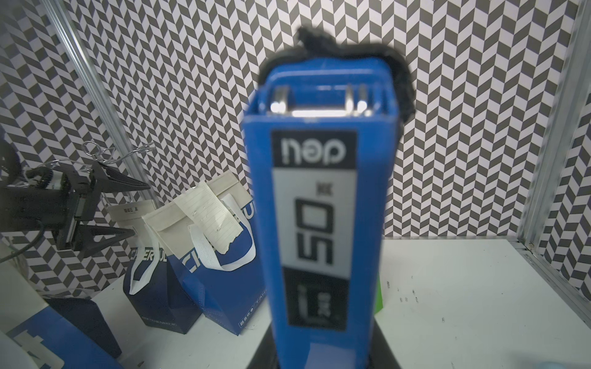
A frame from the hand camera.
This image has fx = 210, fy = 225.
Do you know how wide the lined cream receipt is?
6 centimeters.
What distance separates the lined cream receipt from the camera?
42 centimeters.
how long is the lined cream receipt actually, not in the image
13 centimeters.
